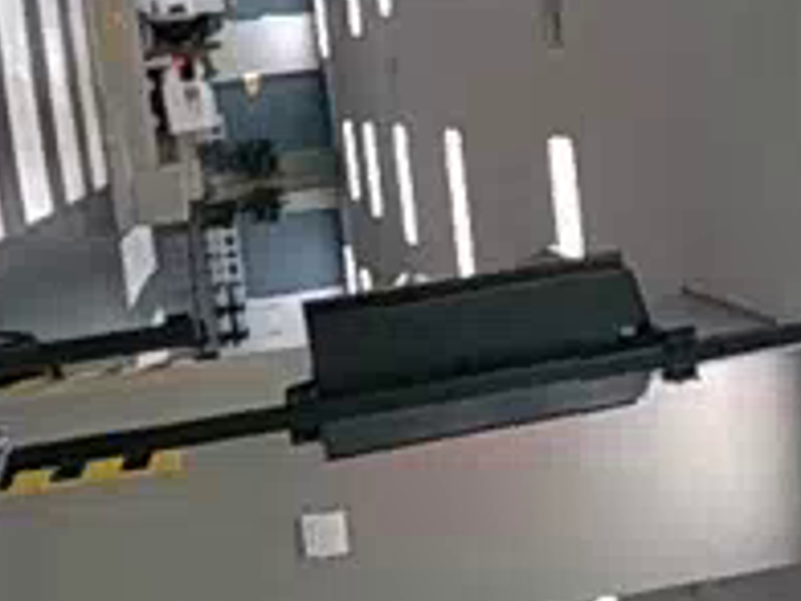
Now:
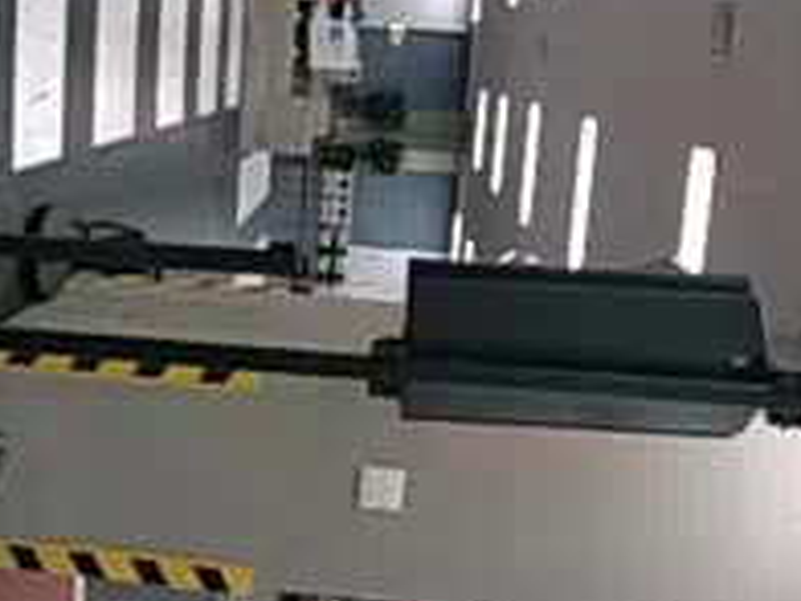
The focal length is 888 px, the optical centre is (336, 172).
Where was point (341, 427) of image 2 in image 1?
[272, 484]
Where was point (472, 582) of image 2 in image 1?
[433, 600]
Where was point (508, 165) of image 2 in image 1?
[385, 189]
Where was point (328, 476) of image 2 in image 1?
[271, 535]
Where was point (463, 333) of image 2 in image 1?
[369, 362]
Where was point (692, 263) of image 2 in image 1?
[572, 247]
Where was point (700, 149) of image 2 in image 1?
[556, 138]
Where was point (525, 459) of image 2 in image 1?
[456, 471]
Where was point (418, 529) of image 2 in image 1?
[370, 565]
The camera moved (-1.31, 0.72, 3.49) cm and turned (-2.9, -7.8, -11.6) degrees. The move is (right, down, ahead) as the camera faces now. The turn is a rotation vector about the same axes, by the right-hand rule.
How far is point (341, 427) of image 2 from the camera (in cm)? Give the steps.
Same point in image 1: (272, 484)
Lens distortion: small
Corrected for the turn = (272, 484) rotated by (2.9, 7.8, 11.6) degrees = (337, 426)
Shift in x = 337 - 341 = -4 px, too small to triangulate
Estimated depth ≈ 251.7 cm
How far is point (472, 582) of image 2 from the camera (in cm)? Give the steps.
Same point in image 1: (433, 600)
Lens distortion: small
Corrected for the turn = (433, 600) rotated by (2.9, 7.8, 11.6) degrees = (469, 576)
Shift in y = 576 - 582 = -6 px, too small to triangulate
Estimated depth ≈ 253.7 cm
